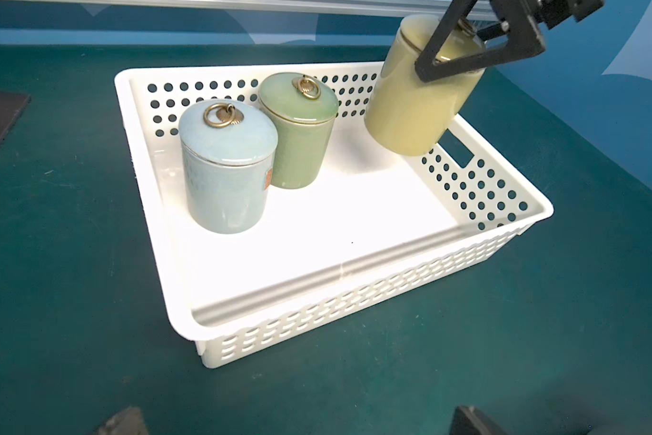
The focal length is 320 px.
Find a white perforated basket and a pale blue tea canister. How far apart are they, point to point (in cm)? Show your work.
White perforated basket: pixel (389, 224), depth ≈ 34.3 cm
Pale blue tea canister: pixel (227, 133), depth ≈ 24.1 cm
Difference across the image ≈ 16.3 cm
Depth difference = 34.3 − 24.1 = 10.2 cm
Total distance = √(difference across the image² + depth difference²) = √(16.3² + 10.2²) = 19.2 cm
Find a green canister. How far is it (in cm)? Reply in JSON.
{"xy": [297, 99], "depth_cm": 28.7}
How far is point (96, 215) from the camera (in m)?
0.284
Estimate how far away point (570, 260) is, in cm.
36.9
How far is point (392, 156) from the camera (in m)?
0.411
